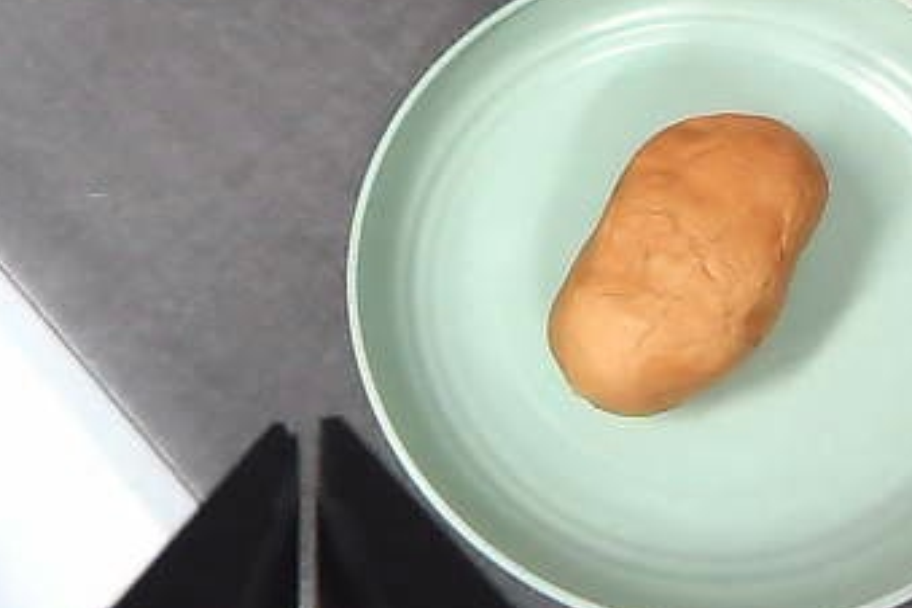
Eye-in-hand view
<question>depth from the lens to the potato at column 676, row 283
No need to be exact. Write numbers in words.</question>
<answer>thirty-two centimetres</answer>
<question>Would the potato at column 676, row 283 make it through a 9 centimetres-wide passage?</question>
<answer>yes</answer>
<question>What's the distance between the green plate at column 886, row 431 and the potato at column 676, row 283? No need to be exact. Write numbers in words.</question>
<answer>eight centimetres</answer>
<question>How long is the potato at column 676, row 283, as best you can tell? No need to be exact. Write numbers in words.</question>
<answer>nine centimetres</answer>
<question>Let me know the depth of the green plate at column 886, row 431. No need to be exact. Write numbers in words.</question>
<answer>thirty-four centimetres</answer>
